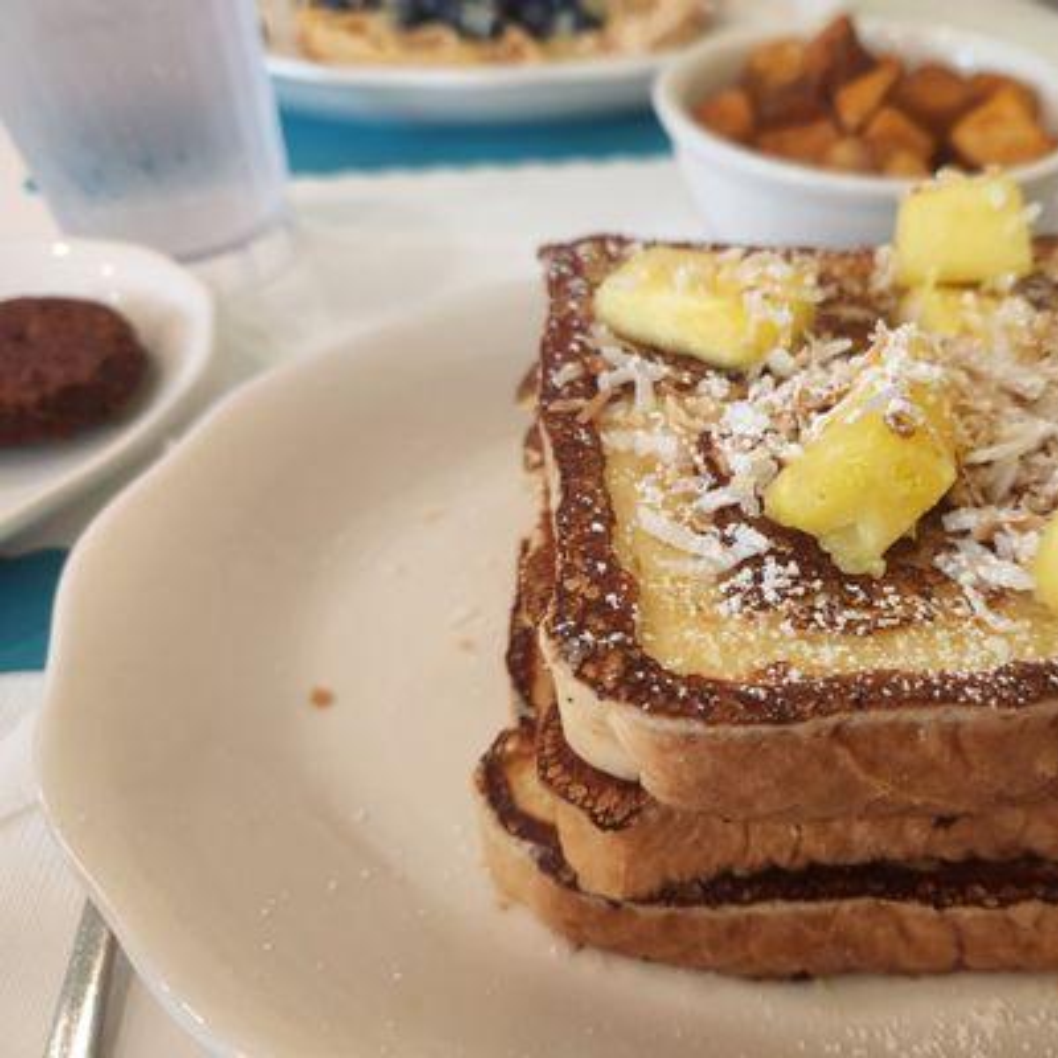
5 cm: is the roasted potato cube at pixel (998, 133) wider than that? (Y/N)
N

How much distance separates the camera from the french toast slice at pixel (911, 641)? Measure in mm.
241 mm

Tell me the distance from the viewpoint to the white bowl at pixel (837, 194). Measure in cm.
38.5 cm

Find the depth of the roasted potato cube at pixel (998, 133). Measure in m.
0.416 m

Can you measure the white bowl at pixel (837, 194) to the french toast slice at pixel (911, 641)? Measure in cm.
17.2 cm

